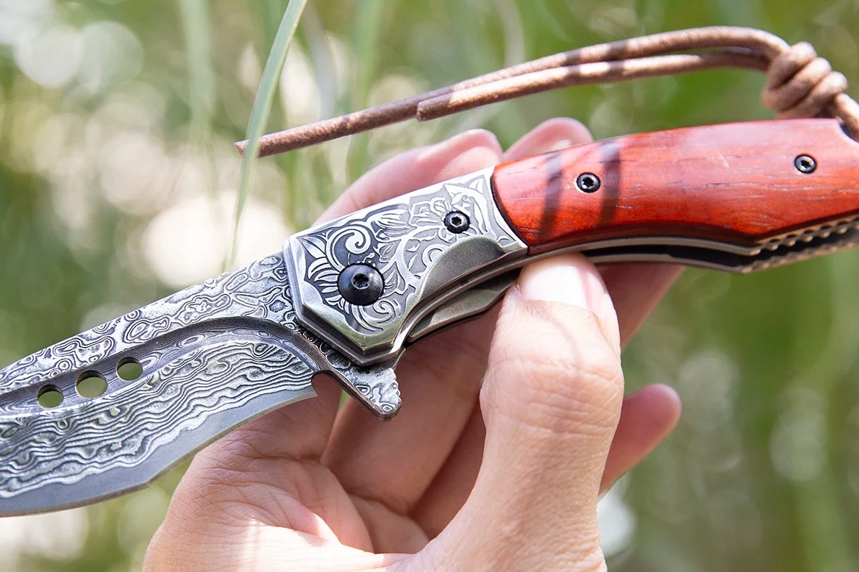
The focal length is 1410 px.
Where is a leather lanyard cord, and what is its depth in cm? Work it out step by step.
Location: (621, 63)
Edge pixels: (237, 147), (829, 63)
Span in the image = sqrt((829 - 237)^2 + (147 - 63)^2) = 598 px
Actual span: about 10.8 cm
Distance from the camera = focal length * actual span / span in the image = 1410 * 10.8 / 598 = 25.5 cm
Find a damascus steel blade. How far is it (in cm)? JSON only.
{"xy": [132, 417], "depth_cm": 23.1}
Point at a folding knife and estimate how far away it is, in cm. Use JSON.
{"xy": [374, 304], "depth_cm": 23.9}
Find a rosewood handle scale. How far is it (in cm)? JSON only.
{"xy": [695, 185], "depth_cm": 24.8}
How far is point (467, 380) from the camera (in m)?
0.277
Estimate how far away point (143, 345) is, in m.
0.235
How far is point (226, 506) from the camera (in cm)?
23.5
